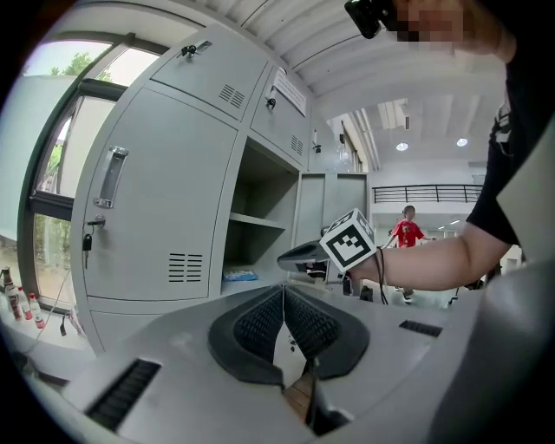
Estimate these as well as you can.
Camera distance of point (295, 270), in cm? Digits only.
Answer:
25.5
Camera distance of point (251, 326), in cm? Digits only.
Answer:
6.6
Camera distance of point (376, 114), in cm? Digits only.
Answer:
306.5
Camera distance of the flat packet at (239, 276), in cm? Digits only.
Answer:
39.7
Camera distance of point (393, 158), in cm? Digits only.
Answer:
453.1
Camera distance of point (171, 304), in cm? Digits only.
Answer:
19.6
